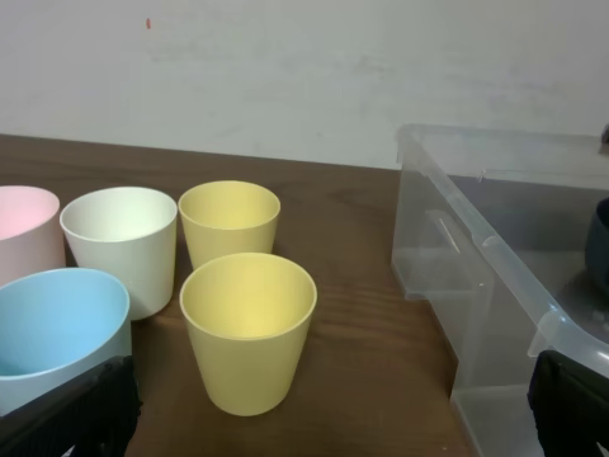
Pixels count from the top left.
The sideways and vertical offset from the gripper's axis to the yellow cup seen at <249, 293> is 51mm to the left and 86mm down.
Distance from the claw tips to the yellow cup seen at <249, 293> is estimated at 185mm.
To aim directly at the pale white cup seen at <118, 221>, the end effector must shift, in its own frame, down.
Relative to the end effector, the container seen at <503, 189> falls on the right.
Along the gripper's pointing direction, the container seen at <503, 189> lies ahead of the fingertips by 314mm.
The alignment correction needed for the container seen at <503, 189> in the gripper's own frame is 175mm to the right and 72mm down.
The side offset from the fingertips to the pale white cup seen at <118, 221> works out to 164mm to the left.
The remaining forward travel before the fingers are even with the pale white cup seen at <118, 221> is 223mm.
